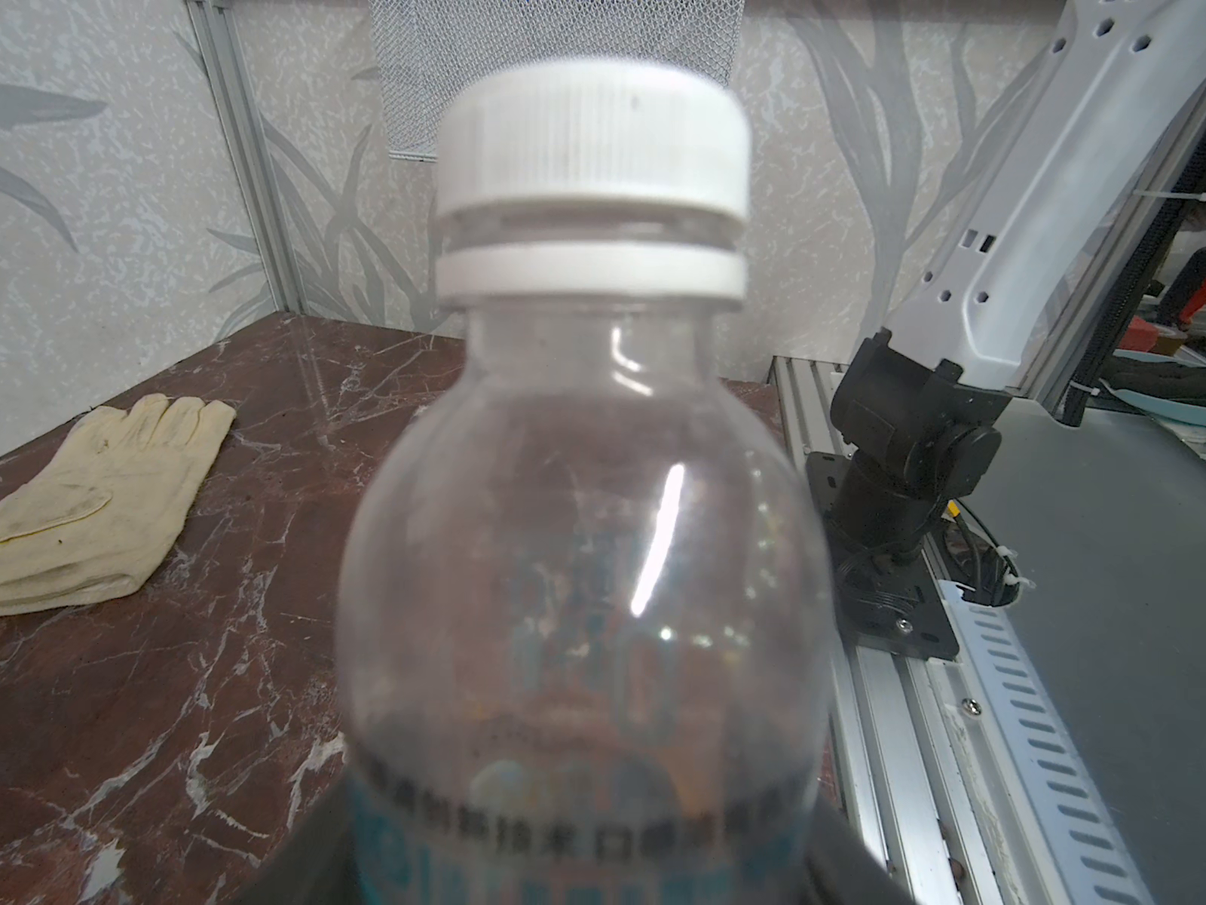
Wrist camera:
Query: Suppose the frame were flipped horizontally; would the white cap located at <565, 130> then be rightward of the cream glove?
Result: no
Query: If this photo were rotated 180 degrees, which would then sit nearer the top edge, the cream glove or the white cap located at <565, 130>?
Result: the cream glove
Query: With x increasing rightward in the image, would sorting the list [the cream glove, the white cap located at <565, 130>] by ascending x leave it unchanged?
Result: yes
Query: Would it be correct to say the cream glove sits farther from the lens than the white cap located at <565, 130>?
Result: yes
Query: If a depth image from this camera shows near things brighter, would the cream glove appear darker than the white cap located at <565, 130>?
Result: yes
